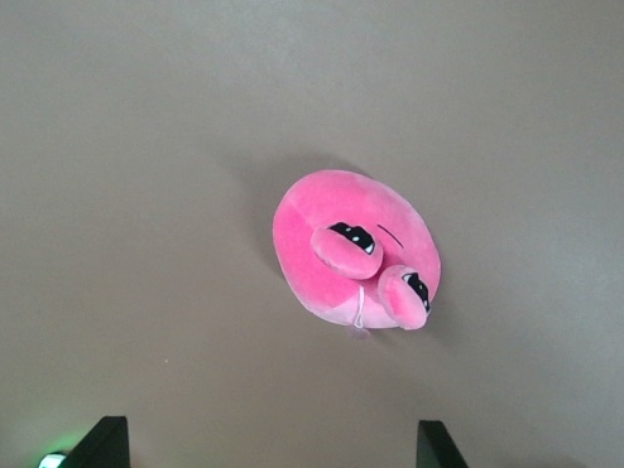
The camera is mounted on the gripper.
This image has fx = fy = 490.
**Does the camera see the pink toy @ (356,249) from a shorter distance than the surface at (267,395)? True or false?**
True

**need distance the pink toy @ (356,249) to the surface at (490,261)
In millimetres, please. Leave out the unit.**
247

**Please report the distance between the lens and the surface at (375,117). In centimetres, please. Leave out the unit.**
57

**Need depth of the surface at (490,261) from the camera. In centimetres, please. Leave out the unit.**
58

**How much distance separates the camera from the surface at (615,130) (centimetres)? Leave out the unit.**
54

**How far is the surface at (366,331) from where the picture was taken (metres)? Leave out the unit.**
0.61

